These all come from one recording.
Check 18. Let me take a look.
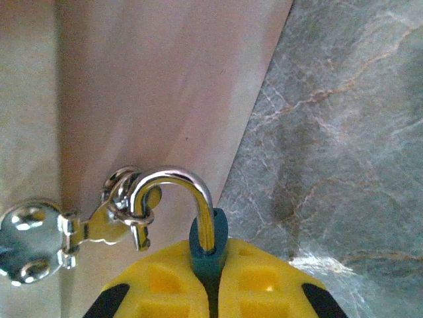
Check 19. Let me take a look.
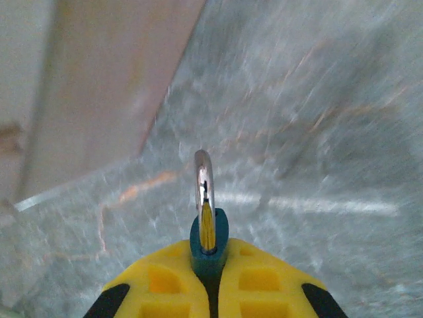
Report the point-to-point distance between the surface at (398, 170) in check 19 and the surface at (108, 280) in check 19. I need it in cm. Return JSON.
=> {"value_cm": 22.1}
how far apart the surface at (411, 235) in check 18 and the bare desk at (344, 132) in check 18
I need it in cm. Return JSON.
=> {"value_cm": 3.5}
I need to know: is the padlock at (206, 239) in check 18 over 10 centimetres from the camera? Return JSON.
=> {"value": false}
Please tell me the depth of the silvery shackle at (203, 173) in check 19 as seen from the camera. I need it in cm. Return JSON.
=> {"value_cm": 6.5}
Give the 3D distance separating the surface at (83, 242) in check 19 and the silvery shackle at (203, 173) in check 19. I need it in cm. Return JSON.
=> {"value_cm": 19.5}
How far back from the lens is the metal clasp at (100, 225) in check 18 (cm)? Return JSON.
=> {"value_cm": 7.4}
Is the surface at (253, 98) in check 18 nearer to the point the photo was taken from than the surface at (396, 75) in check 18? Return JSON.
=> {"value": false}
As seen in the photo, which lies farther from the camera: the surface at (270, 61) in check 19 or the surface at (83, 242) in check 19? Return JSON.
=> {"value": "surface at (83, 242) in check 19"}
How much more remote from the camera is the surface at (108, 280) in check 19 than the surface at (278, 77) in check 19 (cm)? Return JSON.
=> {"value_cm": 10.6}
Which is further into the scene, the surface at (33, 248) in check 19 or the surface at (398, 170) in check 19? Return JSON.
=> {"value": "surface at (33, 248) in check 19"}
